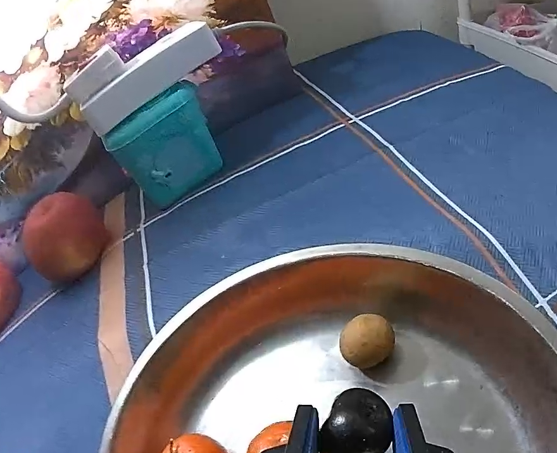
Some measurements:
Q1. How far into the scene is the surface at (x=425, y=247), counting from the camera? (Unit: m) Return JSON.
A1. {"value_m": 0.214}

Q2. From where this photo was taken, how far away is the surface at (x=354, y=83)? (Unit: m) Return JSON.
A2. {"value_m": 0.380}

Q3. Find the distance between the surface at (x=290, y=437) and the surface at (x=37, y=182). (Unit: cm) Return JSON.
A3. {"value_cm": 38.3}

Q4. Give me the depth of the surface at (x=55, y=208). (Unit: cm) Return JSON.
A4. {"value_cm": 29.7}

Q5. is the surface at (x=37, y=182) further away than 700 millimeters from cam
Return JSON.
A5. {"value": false}

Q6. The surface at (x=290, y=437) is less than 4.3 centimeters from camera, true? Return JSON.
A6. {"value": false}

